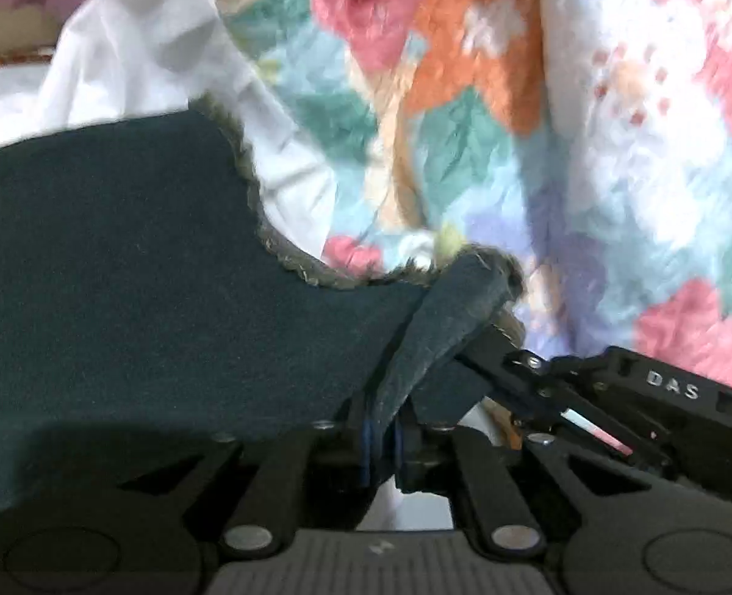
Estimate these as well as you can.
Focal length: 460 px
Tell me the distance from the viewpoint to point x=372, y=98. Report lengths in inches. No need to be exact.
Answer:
12
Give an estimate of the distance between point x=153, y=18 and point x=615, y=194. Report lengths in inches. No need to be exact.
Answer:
12
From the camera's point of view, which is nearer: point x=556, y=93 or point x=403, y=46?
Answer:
point x=556, y=93
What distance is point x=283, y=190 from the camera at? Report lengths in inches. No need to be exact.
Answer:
11
